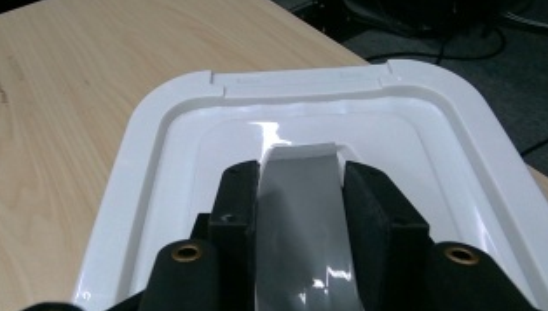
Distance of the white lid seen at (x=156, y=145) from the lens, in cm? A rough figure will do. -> around 17 centimeters
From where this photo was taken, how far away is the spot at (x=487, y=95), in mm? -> around 1381 millimeters
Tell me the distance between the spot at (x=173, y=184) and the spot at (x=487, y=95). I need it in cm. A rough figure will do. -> around 148 centimeters
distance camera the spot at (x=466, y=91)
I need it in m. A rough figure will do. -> around 0.19 meters
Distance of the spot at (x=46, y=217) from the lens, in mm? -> around 300 millimeters
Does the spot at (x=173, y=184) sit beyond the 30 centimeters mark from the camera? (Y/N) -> N
